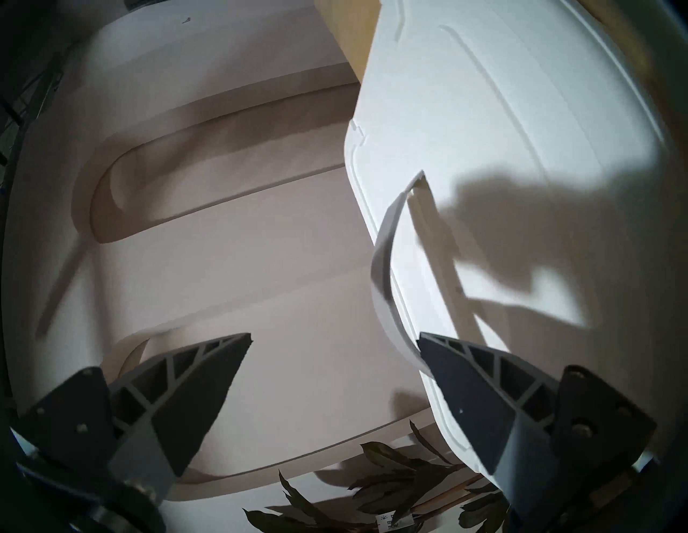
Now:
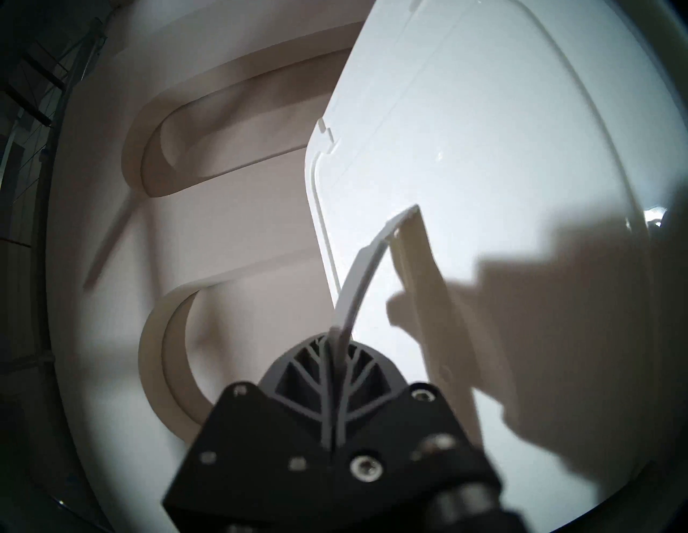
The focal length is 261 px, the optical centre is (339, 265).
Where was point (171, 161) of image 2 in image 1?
[121, 204]
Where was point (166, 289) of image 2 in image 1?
[118, 337]
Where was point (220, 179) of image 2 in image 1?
[170, 224]
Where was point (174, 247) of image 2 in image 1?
[123, 295]
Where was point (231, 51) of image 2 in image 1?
[184, 96]
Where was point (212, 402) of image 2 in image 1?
hidden
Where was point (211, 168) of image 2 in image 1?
[162, 211]
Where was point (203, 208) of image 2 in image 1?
[152, 254]
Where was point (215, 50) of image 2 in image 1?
[168, 94]
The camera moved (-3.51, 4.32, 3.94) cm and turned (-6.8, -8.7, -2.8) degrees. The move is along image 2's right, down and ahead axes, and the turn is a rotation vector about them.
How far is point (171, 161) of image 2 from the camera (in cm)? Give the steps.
In image 1: (121, 204)
Lens distortion: too large to triangulate
Depth ≈ 156.1 cm
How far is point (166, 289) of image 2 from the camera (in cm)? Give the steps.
In image 1: (118, 337)
Lens distortion: too large to triangulate
Depth ≈ 121.8 cm
